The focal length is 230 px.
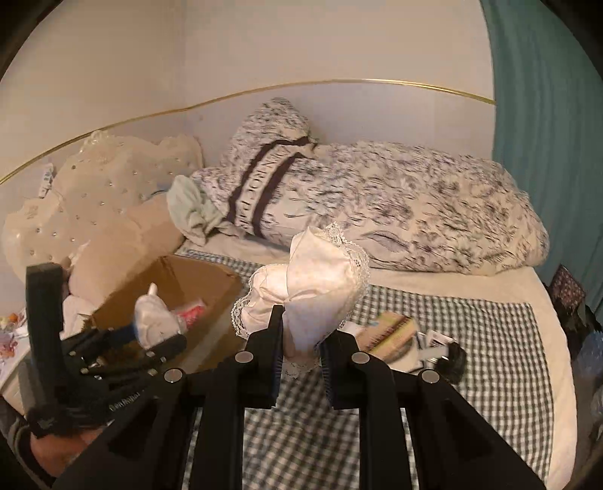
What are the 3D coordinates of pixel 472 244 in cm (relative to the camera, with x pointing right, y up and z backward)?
(45.7, 2.2, -49.8)

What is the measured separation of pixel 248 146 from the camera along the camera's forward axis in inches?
30.34

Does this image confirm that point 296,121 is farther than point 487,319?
Yes

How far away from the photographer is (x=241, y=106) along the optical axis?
1284 mm

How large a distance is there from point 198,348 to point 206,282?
0.18 meters

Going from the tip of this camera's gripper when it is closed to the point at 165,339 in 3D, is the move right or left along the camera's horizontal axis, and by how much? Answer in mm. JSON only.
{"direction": "left", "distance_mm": 126}

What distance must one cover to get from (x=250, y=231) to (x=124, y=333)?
0.52 metres

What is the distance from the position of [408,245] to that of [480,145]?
2.964 ft

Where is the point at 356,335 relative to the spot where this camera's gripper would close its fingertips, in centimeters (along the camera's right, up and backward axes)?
(9.5, -10.8, -25.2)

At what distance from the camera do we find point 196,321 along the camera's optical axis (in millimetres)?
288

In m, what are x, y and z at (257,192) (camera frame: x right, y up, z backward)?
(-0.123, 0.169, -0.633)

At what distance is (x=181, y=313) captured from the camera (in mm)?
420

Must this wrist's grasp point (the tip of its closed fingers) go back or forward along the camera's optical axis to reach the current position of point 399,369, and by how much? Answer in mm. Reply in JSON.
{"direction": "forward", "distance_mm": 169}

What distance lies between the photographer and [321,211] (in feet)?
1.96

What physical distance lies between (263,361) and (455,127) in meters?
1.31

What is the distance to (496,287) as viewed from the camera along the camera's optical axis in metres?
0.47

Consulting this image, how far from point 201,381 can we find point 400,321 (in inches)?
13.50

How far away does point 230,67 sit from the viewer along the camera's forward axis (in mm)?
1144

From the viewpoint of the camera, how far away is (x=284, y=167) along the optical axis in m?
0.65

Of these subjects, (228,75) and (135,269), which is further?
(228,75)

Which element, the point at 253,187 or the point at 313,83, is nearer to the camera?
the point at 253,187

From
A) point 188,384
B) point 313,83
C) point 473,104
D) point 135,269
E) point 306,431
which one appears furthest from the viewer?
point 313,83

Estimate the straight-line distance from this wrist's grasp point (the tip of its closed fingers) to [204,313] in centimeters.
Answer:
23.1

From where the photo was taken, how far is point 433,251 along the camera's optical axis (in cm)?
52.6

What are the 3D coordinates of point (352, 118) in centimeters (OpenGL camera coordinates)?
(27.4, 72.2, -108.0)

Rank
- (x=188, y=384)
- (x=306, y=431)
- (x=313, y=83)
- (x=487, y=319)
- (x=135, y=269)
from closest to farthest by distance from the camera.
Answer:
1. (x=188, y=384)
2. (x=306, y=431)
3. (x=487, y=319)
4. (x=135, y=269)
5. (x=313, y=83)
